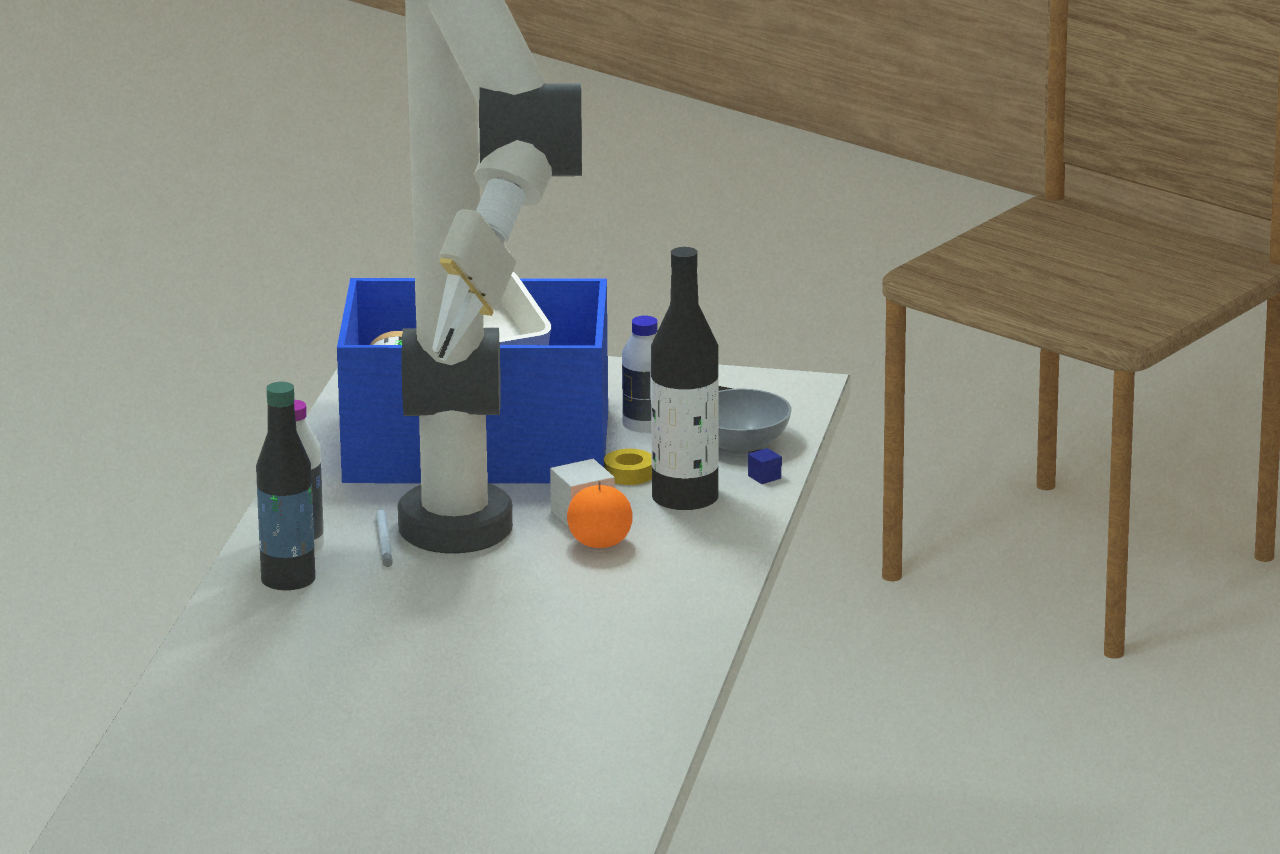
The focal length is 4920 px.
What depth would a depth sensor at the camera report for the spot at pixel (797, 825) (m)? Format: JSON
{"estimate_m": 6.34}
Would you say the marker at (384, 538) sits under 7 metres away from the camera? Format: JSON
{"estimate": true}
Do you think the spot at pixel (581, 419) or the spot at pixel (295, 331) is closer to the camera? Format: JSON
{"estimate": "spot at pixel (581, 419)"}
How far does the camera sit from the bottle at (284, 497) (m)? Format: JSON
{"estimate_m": 5.34}
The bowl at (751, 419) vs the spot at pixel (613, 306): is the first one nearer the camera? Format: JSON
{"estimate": true}
